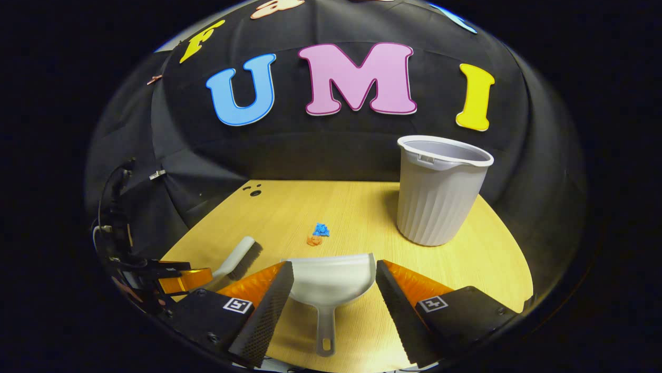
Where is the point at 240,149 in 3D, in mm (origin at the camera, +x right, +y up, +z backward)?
(-396, 187, -644)

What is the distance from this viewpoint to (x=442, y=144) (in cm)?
37.3

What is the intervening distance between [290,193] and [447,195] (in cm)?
56.9

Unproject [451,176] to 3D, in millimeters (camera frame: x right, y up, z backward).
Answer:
(204, 21, -233)

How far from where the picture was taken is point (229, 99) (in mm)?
481

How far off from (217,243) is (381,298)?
1.663 feet

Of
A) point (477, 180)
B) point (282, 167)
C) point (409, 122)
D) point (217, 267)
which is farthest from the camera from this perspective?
point (282, 167)

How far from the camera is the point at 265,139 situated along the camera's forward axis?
1.999 ft

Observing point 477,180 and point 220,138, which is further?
point 220,138

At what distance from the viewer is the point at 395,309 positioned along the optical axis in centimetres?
7.5

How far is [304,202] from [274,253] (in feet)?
0.84

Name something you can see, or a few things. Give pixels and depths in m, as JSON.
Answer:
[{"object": "dustpan", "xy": [333, 281], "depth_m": 0.298}, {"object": "trash", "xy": [319, 231], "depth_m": 0.436}, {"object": "bin", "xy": [441, 189], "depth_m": 0.257}]

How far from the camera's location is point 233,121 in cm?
54.3

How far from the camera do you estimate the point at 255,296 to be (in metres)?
0.08

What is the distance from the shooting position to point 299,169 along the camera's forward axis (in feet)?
2.27

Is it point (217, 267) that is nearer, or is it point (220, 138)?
point (217, 267)

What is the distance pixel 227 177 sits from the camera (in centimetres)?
72.1

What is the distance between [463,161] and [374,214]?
1.098 feet
